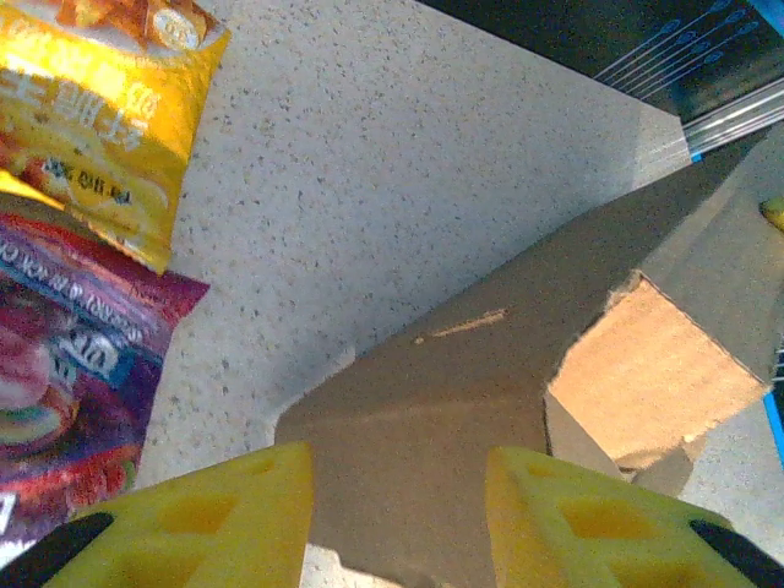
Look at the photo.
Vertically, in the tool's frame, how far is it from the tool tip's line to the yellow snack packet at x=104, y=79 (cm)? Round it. Up 6cm
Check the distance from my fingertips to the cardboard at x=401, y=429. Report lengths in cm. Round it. 5cm
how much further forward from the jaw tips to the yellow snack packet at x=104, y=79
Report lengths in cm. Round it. 15cm
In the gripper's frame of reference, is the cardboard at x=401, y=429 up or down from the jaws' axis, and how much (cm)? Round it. Down 3cm
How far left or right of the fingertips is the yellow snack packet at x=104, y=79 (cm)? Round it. Left 13cm
